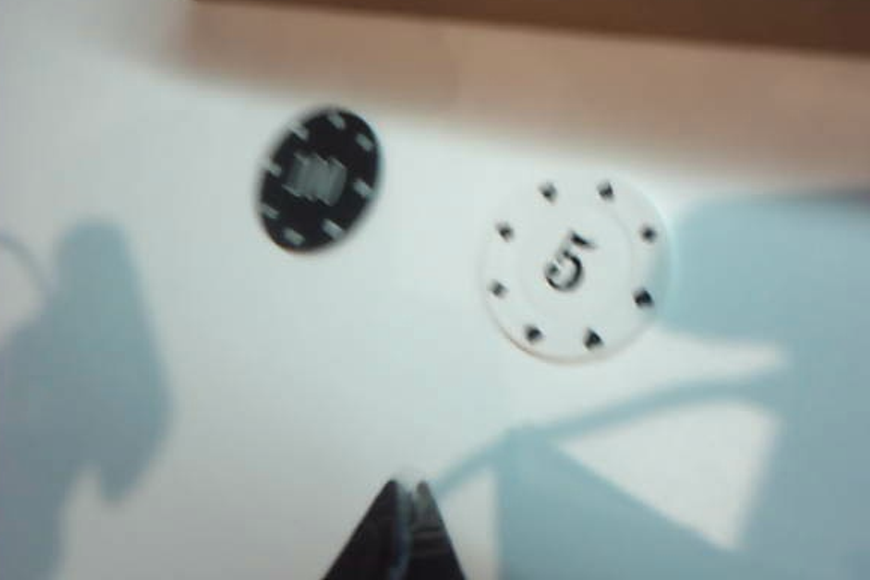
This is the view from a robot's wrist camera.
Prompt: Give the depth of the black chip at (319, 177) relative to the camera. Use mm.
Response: 175

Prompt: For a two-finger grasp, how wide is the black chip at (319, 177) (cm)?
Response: 3.9

